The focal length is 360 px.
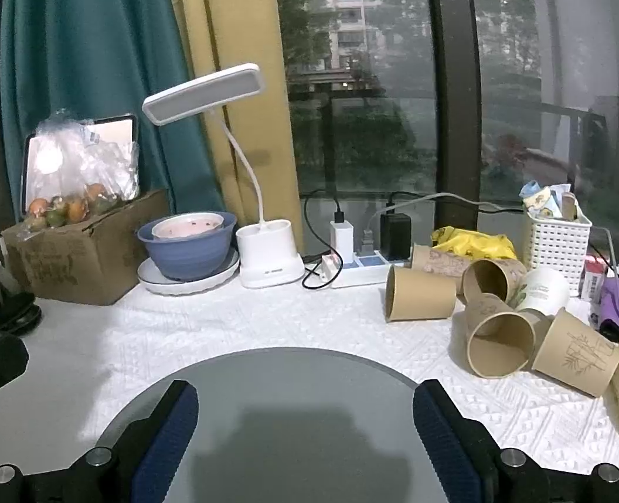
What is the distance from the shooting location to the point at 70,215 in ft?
1.589

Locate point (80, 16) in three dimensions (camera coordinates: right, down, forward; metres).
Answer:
(-0.436, -0.471, 0.484)

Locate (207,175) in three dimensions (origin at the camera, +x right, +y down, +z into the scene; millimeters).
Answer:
(-172, -132, 592)

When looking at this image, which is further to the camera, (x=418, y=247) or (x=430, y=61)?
(x=430, y=61)

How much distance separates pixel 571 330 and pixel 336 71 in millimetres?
561

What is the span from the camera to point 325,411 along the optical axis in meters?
0.297

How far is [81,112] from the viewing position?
0.586m

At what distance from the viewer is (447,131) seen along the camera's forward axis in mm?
554

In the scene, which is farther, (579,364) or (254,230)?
(254,230)

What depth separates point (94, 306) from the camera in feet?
1.630

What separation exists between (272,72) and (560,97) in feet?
1.747

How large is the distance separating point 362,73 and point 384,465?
0.614 m

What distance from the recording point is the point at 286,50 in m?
0.599

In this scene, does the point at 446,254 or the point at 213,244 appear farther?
the point at 213,244

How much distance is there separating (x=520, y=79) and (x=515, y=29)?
0.329 feet

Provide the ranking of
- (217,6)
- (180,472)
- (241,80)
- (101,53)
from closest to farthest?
(180,472) → (241,80) → (217,6) → (101,53)

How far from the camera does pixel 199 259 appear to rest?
52.7cm

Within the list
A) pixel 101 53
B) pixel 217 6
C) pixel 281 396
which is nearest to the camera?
pixel 281 396

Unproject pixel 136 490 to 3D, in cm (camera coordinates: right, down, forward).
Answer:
(-3.9, 5.2, 6.1)

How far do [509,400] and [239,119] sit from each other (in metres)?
0.513

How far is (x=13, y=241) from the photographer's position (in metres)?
0.478

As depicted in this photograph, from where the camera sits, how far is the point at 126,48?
533 millimetres

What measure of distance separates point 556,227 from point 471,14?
0.373 meters
